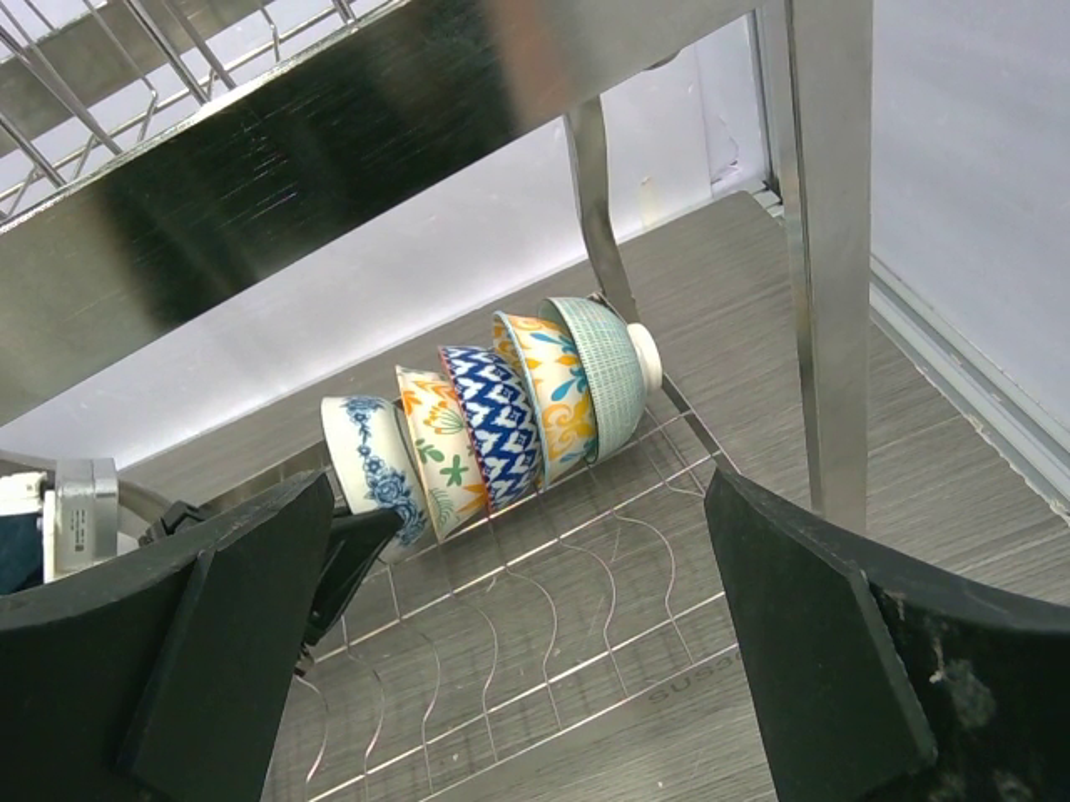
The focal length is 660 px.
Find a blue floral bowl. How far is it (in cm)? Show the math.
Position in the image: (373, 460)
Endpoints: (354, 396), (400, 557)
Size in the image = √((400 − 354)² + (557 − 396)²) = 167 px
Real size ≈ 10.7 cm
Depth = focal length × real size / size in the image = 660 × 10.7 / 167 = 42.3 cm
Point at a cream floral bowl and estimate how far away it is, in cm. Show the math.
Position in the image: (537, 346)
Endpoints: (525, 318), (576, 463)
Size in the image = √((576 − 525)² + (463 − 318)²) = 154 px
Real size ≈ 9.4 cm
Depth = focal length × real size / size in the image = 660 × 9.4 / 154 = 40.3 cm
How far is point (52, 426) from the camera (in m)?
0.70
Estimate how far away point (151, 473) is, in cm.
70.0
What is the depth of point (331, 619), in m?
0.38
